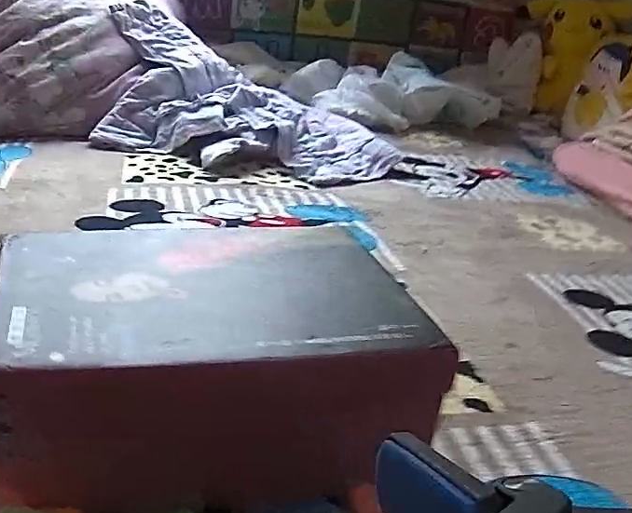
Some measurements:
Prompt: Checking: how far is point 11,119 from my camera right now, in cm? Round it. Just the number.
Response: 117

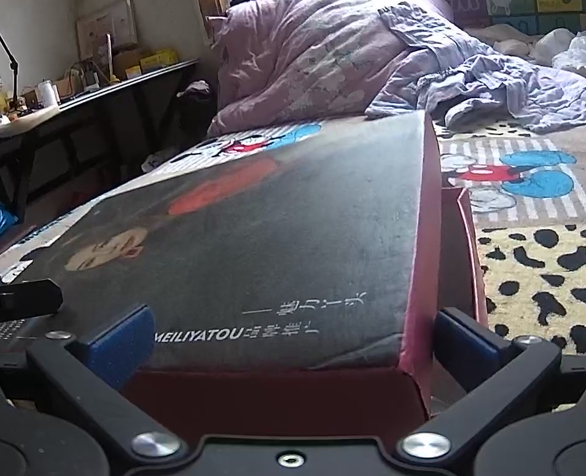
Prompt: Checking: how far is point 226,295 from my camera right now, in cm? Round it. Just the number.
Response: 14

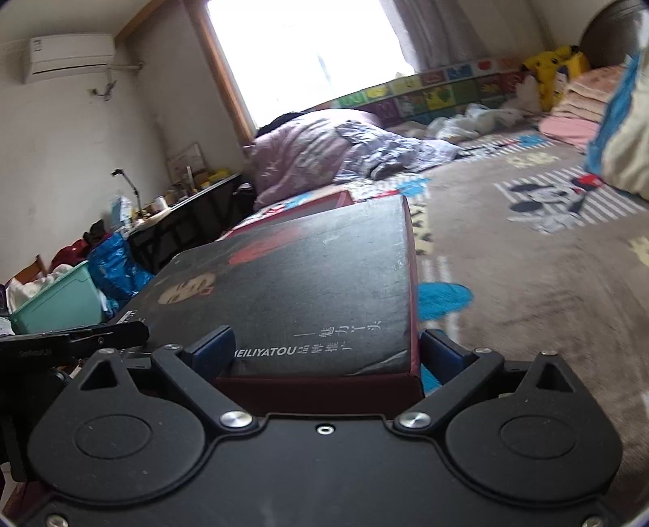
Prompt: Checking: how far is point 284,104 from my camera right now, in cm? Round it. Just the number.
Response: 185

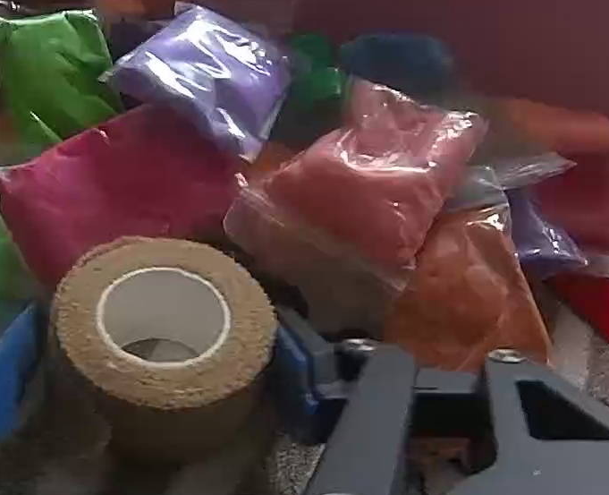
Prompt: Checking: how far is point 601,162 from my camera right now, in cm? Round it. Just the number.
Response: 20

